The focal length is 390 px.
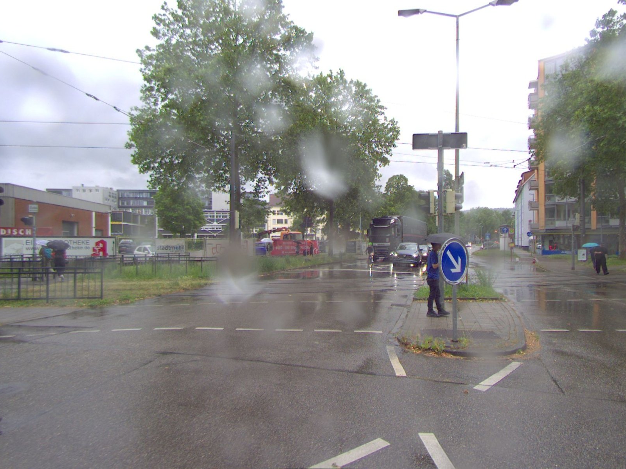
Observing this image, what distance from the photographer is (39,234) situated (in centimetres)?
2175

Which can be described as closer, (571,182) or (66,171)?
(66,171)

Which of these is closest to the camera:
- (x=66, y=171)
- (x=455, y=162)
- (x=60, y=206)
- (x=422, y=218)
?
(x=422, y=218)

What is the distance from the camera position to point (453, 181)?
460 inches

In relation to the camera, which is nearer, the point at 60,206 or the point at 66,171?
the point at 66,171

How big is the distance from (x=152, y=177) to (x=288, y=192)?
1481 cm

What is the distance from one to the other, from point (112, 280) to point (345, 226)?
1557 inches

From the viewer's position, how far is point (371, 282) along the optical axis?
19.8 feet

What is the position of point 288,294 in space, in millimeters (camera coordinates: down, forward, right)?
(1723, 11550, -718)

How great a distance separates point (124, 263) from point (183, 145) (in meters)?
6.98

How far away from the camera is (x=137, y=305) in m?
11.7

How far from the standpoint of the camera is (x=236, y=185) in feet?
80.9

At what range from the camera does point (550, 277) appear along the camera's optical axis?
81.8 feet

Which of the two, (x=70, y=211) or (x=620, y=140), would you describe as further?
(x=70, y=211)

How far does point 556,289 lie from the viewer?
24.8 meters

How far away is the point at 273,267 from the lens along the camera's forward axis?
73.0 ft

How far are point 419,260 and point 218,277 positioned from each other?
12320 millimetres

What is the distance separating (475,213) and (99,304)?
987cm

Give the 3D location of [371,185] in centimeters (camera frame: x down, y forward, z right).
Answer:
(-422, 3402, 520)

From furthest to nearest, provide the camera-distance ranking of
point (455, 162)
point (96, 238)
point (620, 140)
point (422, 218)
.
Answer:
point (96, 238)
point (620, 140)
point (455, 162)
point (422, 218)

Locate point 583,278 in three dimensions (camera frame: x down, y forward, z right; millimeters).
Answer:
(2671, 24080, 17096)

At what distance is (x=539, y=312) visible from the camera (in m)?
8.33

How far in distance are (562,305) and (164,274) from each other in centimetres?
2409
